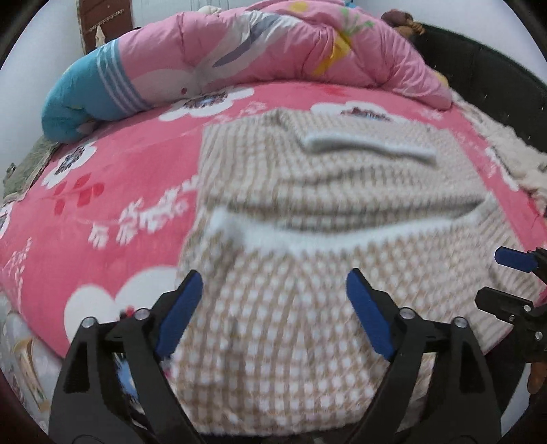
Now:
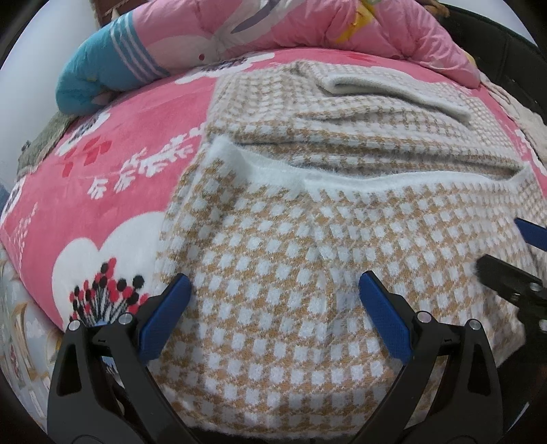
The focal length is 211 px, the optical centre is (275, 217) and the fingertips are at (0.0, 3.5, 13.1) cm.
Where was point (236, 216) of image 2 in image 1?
[237, 274]
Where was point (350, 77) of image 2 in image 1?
[326, 136]
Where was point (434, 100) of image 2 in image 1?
[402, 148]
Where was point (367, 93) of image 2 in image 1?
[341, 148]
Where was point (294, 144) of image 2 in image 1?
[278, 210]
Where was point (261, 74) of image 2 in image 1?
[244, 127]
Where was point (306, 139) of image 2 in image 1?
[288, 206]
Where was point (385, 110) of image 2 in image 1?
[356, 169]
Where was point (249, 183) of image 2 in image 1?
[244, 247]
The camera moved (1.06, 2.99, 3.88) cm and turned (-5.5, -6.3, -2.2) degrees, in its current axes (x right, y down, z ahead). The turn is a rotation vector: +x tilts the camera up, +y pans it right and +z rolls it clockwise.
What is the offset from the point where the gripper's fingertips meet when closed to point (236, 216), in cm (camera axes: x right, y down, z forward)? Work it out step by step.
In image 1: (237, 274)
Lens distortion: too large to triangulate
Depth: about 13.0 cm
Right of the camera = (x - centre x) * depth / focal length = (236 - 275) * 13.0 / 211 = -2.4 cm
Down from the camera = (y - centre y) * depth / focal length = (216 - 217) * 13.0 / 211 = -0.1 cm
Offset = (right, down, depth) - fingertips = (-2.4, -0.1, 13.0) - (0.0, 3.5, 13.1) = (-2.4, -3.6, -0.1) cm
Between the fingers? no
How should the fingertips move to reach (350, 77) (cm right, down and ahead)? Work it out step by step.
In image 1: (326, 136)
Lens distortion: too large to triangulate
Depth: about 17.1 cm
Right of the camera: about 7.8 cm
Down from the camera: about -14.4 cm
Offset = (right, down, depth) - fingertips = (7.8, -14.4, 17.1) - (0.0, 3.5, 13.1) = (7.8, -17.9, 4.0) cm
Between the fingers? no
